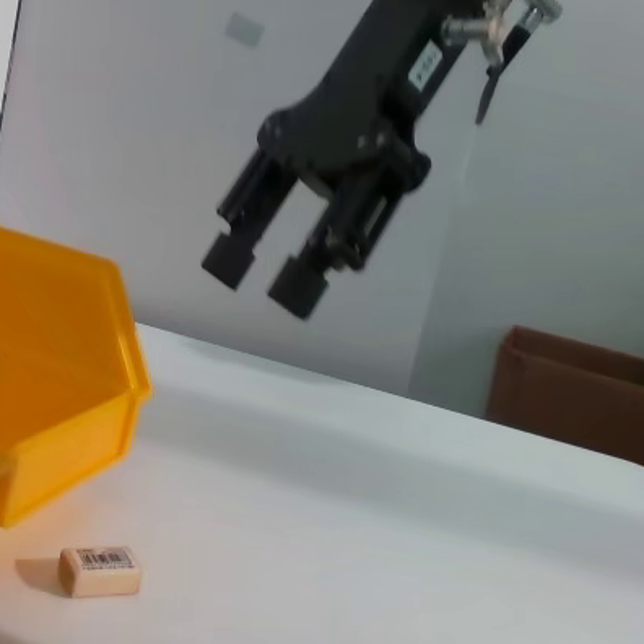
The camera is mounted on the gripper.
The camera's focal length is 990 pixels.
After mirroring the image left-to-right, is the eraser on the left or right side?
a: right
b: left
a
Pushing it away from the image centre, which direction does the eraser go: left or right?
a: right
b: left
b
